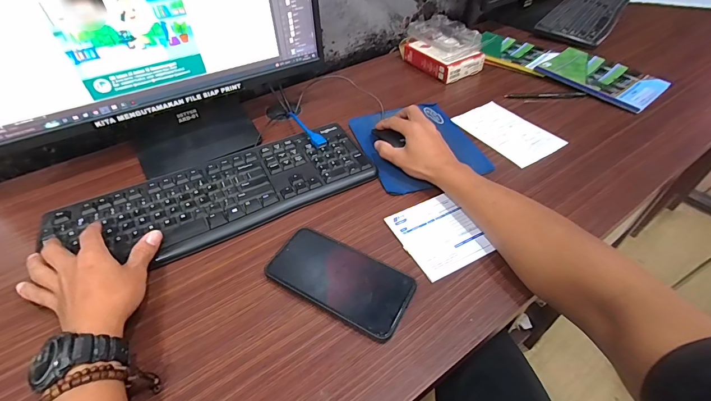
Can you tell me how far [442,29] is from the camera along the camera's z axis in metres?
0.768

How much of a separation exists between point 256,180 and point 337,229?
0.472ft

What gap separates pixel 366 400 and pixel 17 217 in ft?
1.853

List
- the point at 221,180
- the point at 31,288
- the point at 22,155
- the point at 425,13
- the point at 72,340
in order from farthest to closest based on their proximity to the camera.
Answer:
1. the point at 425,13
2. the point at 22,155
3. the point at 221,180
4. the point at 31,288
5. the point at 72,340

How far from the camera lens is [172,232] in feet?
1.405

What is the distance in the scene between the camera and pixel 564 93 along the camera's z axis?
69.2cm

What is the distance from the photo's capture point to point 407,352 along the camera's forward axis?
33.7cm

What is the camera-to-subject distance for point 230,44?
52.5 cm

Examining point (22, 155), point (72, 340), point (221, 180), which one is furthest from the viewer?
point (22, 155)

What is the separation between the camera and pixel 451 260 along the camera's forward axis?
1.338 ft

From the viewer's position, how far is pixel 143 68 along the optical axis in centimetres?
48.5

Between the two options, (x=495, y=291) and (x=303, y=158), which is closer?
(x=495, y=291)

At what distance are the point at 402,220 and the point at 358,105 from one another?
29.6cm

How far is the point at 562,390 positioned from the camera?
1032 mm

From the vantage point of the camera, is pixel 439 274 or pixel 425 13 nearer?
pixel 439 274

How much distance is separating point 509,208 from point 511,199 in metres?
0.016

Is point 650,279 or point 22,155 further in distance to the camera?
point 22,155

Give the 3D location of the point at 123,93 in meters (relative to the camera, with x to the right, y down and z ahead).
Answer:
(-0.332, -0.153, 0.488)

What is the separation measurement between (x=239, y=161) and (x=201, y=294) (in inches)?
8.30

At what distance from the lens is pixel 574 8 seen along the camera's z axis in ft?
3.104

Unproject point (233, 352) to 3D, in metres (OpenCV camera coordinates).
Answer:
(-0.122, 0.152, 0.342)

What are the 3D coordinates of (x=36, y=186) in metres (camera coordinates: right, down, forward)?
(-0.509, -0.022, 0.544)

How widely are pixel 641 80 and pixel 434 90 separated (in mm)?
406
